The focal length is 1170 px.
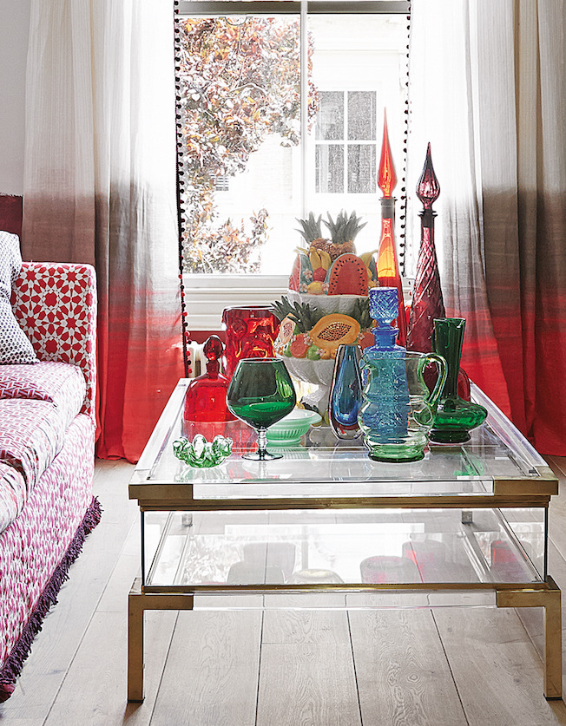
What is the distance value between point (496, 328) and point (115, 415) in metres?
1.41

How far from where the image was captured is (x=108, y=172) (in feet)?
13.7

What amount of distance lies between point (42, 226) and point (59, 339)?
2.70 feet

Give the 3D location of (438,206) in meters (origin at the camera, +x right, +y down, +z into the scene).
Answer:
(0.57, -0.57, 4.24)

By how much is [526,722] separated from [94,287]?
196cm

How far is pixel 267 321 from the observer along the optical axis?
9.00 feet

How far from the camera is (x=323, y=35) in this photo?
4.35 metres

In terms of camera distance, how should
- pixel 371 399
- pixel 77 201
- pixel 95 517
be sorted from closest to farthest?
pixel 371 399 < pixel 95 517 < pixel 77 201

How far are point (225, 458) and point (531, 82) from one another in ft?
7.62

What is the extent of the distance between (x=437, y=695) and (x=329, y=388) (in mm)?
698

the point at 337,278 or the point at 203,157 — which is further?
the point at 203,157

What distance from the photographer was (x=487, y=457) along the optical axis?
2421 millimetres

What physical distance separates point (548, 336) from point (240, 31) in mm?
1626

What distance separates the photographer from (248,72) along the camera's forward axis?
14.3ft

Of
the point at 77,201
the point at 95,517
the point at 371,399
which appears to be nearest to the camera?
the point at 371,399

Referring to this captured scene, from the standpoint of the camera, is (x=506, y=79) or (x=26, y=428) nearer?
(x=26, y=428)

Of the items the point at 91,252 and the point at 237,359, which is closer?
the point at 237,359

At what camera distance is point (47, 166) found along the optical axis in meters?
4.18

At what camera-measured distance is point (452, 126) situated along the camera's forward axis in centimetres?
417

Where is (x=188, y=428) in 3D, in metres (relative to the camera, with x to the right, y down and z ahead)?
(-0.21, 0.14, 2.69)

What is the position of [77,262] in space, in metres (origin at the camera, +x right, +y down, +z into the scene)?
(-0.74, -0.37, 4.22)

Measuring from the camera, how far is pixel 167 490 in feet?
7.41

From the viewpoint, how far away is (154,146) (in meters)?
4.19
